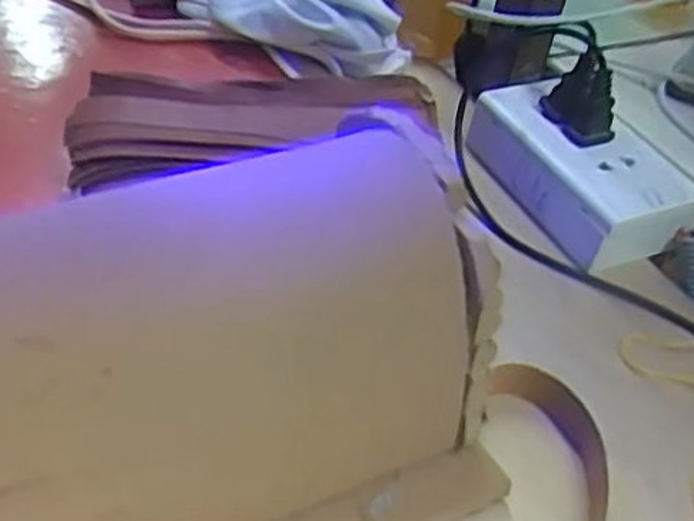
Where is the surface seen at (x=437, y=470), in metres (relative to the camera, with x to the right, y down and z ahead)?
(0.035, 0.082, 0.336)

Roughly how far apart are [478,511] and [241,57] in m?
0.343

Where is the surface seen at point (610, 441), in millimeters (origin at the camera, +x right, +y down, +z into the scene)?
(111, 76, 366)

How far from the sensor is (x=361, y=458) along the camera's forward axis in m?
0.315

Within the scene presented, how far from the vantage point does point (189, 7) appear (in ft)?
1.884

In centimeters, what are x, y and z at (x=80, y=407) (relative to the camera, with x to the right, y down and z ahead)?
(-7.7, 4.2, 24.5)

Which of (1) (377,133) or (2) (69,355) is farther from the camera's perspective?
(1) (377,133)

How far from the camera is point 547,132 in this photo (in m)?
0.482

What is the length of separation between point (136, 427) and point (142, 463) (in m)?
0.012

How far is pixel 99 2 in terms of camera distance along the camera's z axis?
0.589 metres

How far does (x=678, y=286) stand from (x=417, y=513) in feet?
0.721

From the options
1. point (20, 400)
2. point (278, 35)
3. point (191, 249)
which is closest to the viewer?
point (20, 400)

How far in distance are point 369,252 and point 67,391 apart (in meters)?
0.109

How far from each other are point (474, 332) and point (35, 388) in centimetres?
15.1

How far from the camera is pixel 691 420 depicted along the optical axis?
0.386m

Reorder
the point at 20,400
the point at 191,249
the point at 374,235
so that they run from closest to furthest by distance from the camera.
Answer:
the point at 20,400 → the point at 191,249 → the point at 374,235

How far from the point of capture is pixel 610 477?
13.99 inches

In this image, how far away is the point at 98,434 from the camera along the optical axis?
24.9 centimetres

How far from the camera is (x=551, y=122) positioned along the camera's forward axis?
48.2 centimetres

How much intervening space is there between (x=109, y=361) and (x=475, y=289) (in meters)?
0.128

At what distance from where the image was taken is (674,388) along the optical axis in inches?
15.65

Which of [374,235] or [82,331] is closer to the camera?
[82,331]

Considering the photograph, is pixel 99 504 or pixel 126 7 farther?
pixel 126 7
